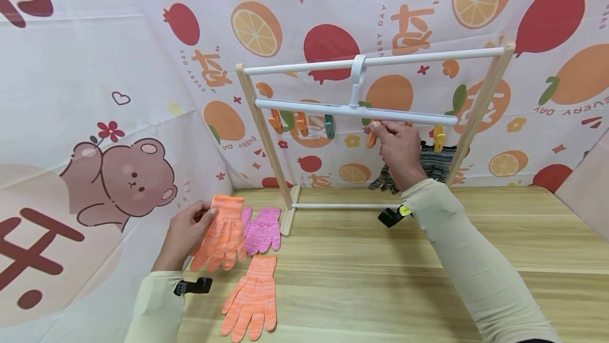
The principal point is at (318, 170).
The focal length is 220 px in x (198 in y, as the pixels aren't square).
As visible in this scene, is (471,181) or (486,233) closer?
(486,233)

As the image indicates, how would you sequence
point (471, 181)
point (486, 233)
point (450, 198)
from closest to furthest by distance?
point (450, 198)
point (486, 233)
point (471, 181)

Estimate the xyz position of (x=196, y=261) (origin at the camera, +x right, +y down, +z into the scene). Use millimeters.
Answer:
(-252, 208, 462)

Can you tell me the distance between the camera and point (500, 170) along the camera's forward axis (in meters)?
0.673

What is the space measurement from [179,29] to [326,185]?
1.910 ft

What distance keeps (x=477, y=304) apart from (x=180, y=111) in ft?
2.192

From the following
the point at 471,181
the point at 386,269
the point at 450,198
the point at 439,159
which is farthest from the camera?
the point at 471,181

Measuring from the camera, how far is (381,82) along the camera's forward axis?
48.3 cm

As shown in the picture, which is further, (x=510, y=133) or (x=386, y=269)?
(x=510, y=133)

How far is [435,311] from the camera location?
0.440 metres

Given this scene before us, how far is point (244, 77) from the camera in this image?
1.304ft

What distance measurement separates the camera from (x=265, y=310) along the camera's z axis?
457 mm

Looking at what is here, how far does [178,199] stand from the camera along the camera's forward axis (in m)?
0.583

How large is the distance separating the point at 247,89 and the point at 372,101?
28.3 cm

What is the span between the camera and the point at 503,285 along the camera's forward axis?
275mm

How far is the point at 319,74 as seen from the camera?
0.498m

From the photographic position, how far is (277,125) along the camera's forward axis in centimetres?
45.2

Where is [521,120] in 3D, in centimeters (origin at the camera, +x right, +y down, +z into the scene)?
(51.8, -14.2, 57.2)

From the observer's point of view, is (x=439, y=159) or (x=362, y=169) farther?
(x=362, y=169)

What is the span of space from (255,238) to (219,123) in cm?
122.3

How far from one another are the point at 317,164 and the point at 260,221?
0.252m

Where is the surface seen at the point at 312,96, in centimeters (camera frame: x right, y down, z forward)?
(-1.4, -19.3, 53.0)

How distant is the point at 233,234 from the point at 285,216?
0.197 m
